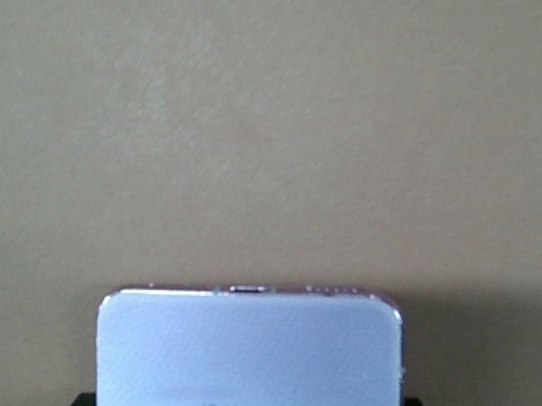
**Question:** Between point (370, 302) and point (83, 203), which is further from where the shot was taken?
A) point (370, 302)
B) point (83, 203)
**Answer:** B

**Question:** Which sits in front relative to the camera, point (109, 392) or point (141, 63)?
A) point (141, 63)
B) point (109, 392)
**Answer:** B

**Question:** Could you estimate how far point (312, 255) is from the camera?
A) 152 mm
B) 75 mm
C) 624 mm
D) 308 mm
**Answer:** A

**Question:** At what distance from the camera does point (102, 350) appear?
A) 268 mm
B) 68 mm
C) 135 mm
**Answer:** C

